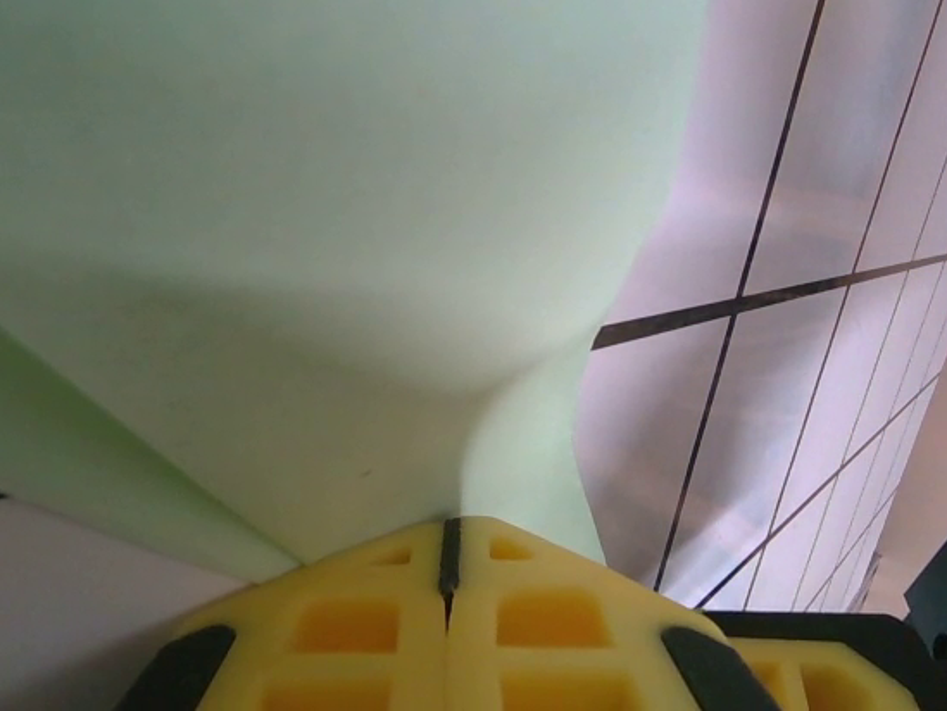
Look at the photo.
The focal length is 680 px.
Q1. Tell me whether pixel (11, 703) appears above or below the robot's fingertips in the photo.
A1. below

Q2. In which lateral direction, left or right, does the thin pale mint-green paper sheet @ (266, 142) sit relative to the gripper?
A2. left

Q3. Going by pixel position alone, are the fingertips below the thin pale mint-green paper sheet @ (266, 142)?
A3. yes

